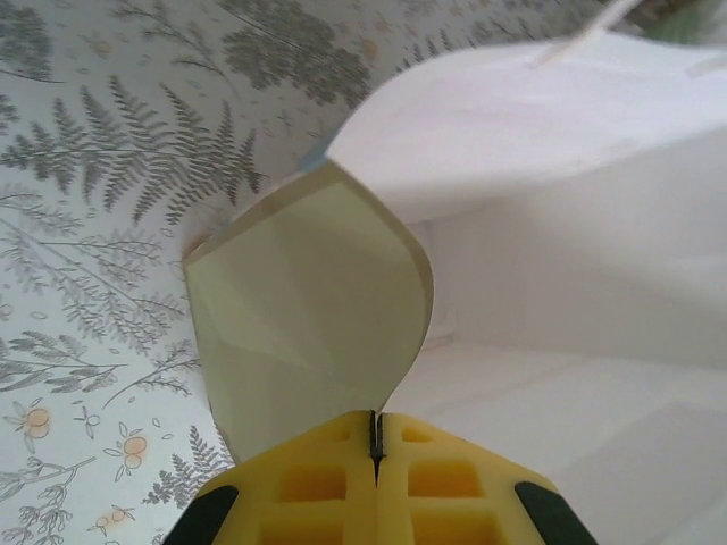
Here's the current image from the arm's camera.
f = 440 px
The segment joining the surface at (50, 268) and the surface at (106, 208) has a length of 0.050 m.
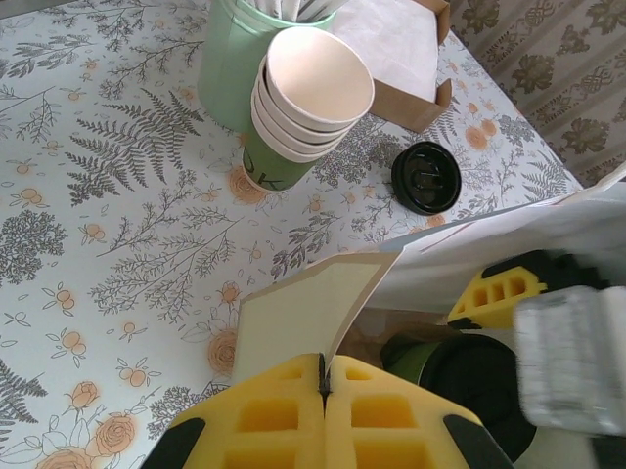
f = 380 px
The segment joining the surface at (195, 255) and the surface at (4, 241) has a length of 0.152 m.
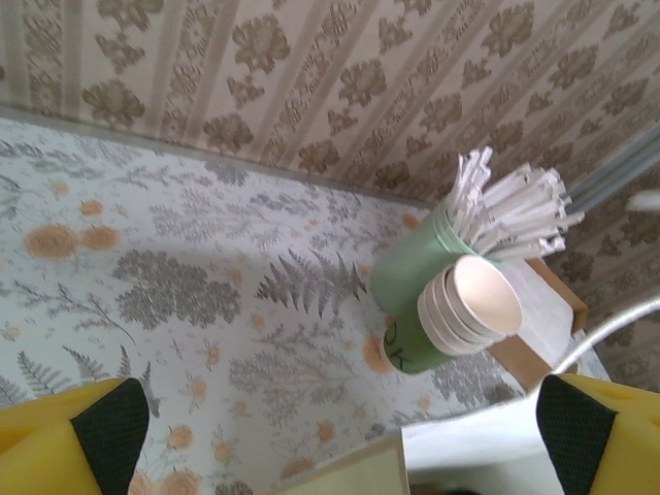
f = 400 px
The segment joining the surface at (495, 200) and the surface at (337, 365) has a length of 0.260 m.
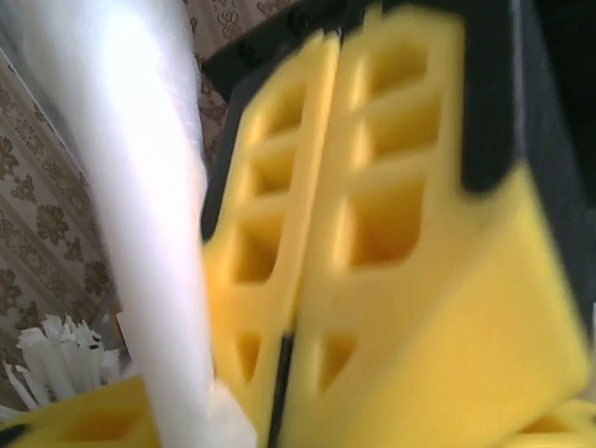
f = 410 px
The segment joining the surface at (282, 112) and the surface at (41, 377) has a length of 0.428 m.
